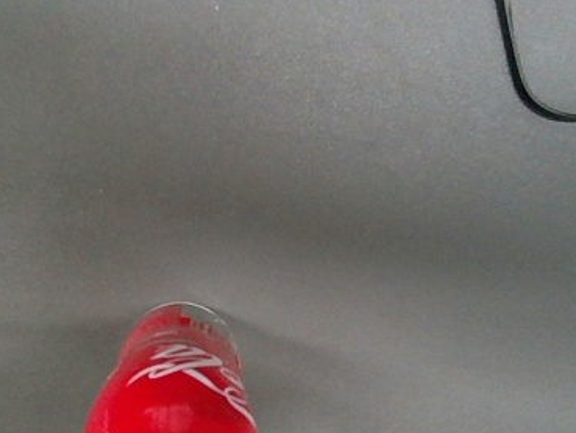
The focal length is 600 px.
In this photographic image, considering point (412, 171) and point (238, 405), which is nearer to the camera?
point (238, 405)

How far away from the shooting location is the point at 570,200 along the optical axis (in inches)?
11.59

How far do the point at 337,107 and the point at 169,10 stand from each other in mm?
84

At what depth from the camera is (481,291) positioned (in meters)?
0.289

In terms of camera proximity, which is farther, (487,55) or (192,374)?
(487,55)

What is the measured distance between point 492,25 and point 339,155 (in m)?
0.087

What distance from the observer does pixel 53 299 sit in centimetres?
25.7

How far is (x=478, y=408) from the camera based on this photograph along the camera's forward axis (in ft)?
0.953

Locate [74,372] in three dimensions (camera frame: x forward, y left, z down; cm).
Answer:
(25.9, 9.7, 7.1)

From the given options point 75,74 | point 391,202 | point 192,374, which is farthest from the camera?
point 391,202

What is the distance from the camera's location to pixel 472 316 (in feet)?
0.948

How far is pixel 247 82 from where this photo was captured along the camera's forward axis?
26.9 centimetres

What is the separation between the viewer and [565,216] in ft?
0.966

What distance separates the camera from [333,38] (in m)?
0.275

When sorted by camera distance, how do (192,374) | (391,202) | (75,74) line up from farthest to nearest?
(391,202), (75,74), (192,374)

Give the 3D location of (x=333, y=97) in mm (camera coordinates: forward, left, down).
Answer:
(276, -19, -52)

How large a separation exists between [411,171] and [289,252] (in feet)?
0.215

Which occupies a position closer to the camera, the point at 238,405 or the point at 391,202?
the point at 238,405

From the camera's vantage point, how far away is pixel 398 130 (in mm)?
281

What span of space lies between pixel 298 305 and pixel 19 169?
5.45 inches

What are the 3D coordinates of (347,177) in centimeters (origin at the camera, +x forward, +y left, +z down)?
(27.8, -2.6, -1.7)

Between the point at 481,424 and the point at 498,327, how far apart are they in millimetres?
47

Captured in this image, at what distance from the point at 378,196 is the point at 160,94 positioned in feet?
0.351
